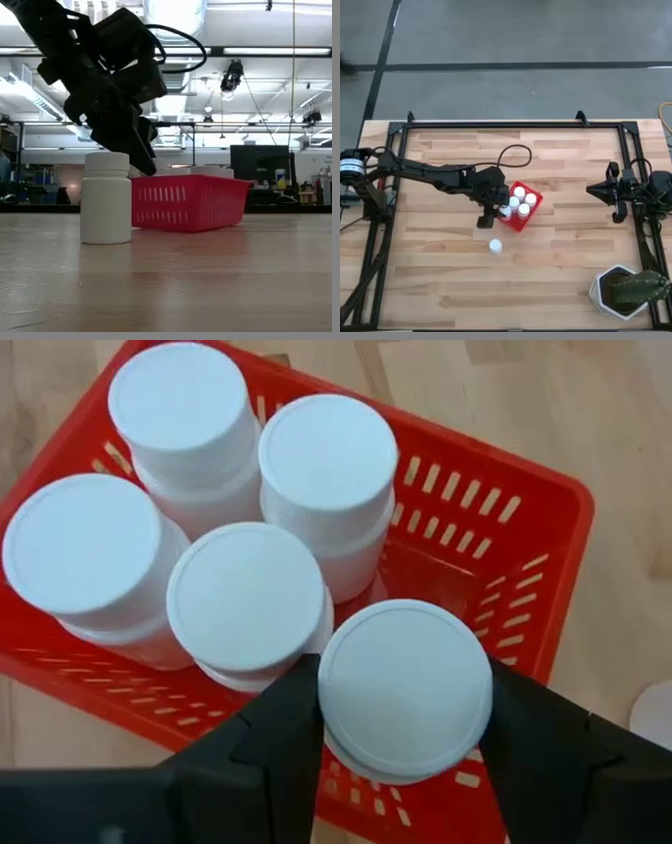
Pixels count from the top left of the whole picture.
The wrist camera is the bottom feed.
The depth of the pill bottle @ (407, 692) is 89mm.
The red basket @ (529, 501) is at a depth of 140mm.
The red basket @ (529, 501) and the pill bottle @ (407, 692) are 85mm apart.
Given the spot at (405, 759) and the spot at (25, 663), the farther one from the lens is the spot at (25, 663).
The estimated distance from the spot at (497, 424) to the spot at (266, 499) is 138mm.
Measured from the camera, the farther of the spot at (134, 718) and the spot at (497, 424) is the spot at (497, 424).
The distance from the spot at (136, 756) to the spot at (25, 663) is 61mm.
